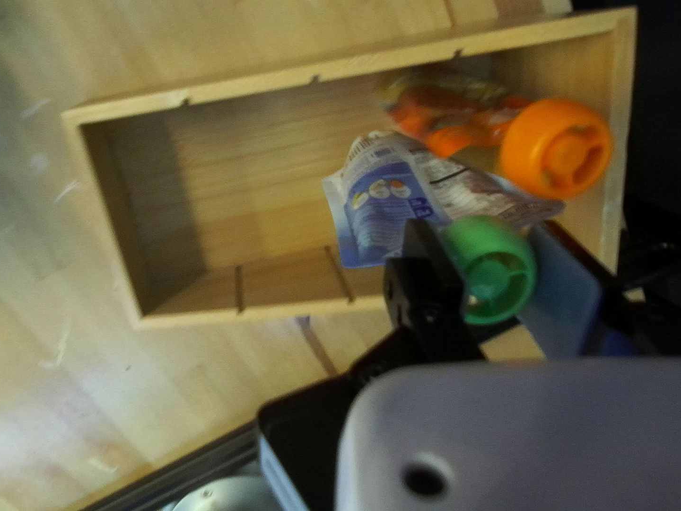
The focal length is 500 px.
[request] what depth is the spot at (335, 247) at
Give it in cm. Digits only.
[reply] 33.3
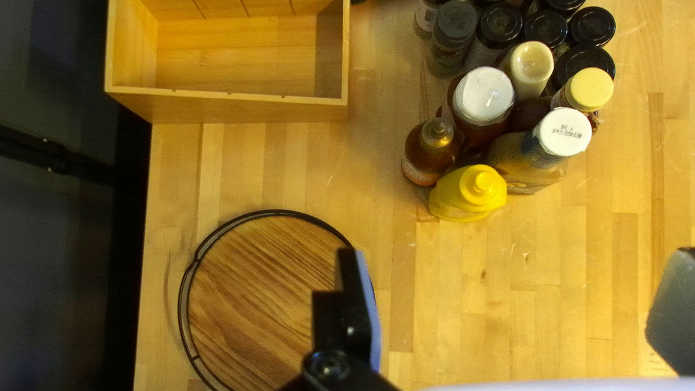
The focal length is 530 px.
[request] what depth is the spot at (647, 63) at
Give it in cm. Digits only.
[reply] 68.4
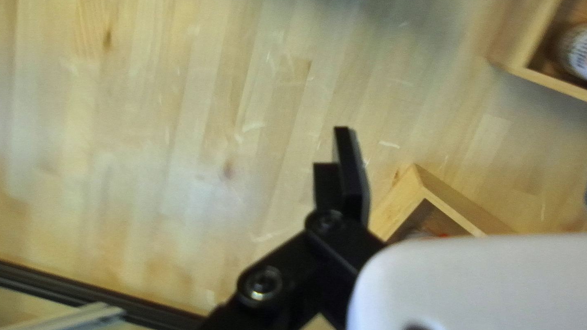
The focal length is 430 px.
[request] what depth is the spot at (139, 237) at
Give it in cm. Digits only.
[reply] 49.3
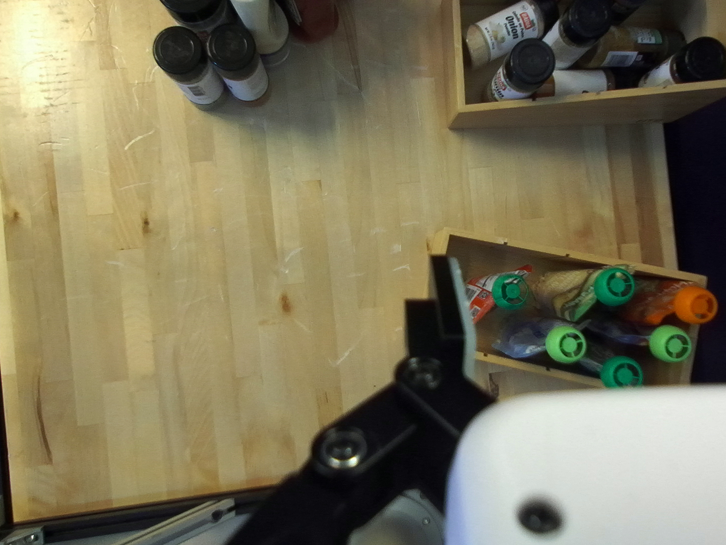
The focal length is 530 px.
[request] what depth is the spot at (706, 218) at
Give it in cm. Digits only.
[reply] 76.2
